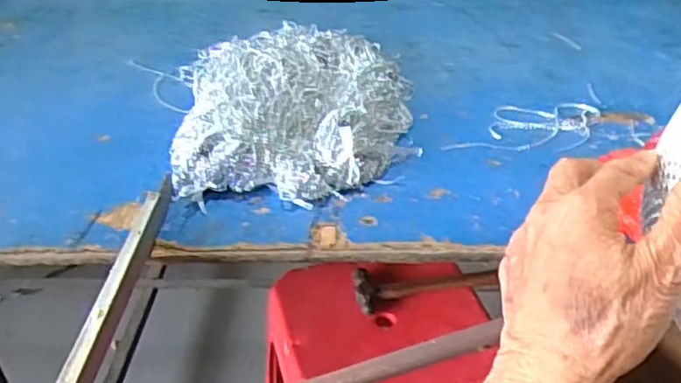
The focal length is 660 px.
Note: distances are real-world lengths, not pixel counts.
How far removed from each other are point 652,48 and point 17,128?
0.911 meters

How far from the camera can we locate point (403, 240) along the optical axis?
63.6cm

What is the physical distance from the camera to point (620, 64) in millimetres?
945

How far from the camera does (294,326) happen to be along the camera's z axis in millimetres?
859

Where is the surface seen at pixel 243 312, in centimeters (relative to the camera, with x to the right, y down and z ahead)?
(-22.3, 28.0, 151.9)

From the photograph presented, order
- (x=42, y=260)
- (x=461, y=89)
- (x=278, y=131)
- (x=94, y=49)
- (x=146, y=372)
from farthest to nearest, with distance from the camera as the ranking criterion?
(x=146, y=372) > (x=94, y=49) > (x=461, y=89) > (x=278, y=131) > (x=42, y=260)

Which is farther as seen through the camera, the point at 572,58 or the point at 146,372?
the point at 146,372

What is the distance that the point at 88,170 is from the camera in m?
0.774

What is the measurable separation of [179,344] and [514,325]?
1371 mm

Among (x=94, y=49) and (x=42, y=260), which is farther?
(x=94, y=49)

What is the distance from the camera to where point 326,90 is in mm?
850

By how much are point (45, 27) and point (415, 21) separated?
620 mm

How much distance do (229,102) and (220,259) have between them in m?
0.222

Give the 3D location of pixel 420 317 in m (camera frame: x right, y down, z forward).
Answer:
(0.109, 0.172, 0.894)

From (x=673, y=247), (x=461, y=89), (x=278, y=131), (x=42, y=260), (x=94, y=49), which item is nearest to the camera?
(x=673, y=247)

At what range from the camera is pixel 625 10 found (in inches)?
44.12

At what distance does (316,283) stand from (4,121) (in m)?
0.465

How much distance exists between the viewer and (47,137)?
840 millimetres

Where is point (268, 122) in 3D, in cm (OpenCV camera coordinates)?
(-8.0, -7.6, 73.3)

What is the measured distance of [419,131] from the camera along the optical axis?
792mm

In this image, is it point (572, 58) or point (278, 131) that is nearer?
point (278, 131)

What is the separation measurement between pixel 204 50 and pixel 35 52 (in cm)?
26.9

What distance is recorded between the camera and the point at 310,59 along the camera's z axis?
89.6 centimetres
